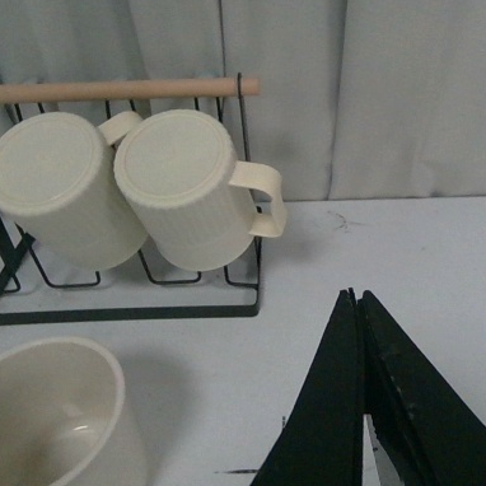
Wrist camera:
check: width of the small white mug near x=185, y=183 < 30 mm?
No.
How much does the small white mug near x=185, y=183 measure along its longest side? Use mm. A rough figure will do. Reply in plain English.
Best guess, 114 mm.
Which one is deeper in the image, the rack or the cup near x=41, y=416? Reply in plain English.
The rack is farther.
